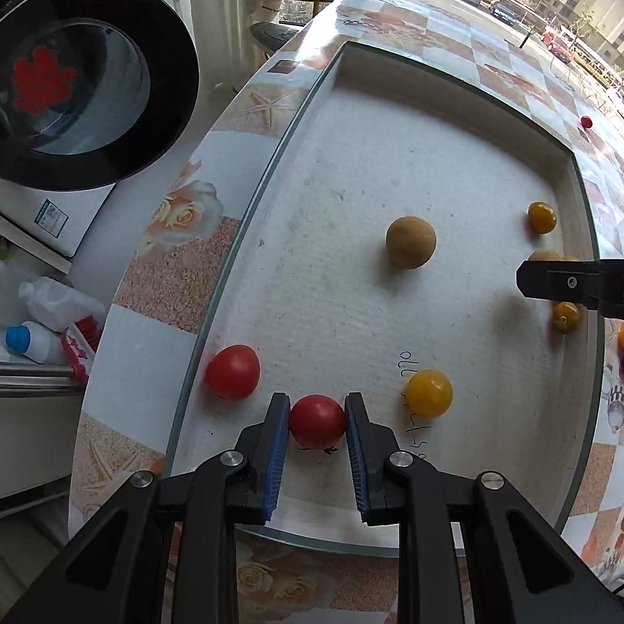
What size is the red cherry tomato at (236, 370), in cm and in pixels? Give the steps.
Physical size ~ 2.4 cm
Opposite edges: (214, 393), (255, 352)
Apparent size = sqrt((255 - 214)**2 + (393 - 352)**2) = 58 px
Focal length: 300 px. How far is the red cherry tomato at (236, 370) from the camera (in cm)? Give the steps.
Depth = focal length * physical size / apparent size = 300 * 2.4 / 58 = 12.4 cm
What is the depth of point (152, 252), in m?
0.142
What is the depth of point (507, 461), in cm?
13.4
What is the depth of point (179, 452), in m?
0.115
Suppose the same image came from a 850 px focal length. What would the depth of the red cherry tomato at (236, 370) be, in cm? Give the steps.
Depth = focal length * physical size / apparent size = 850 * 2.4 / 58 = 35.2 cm
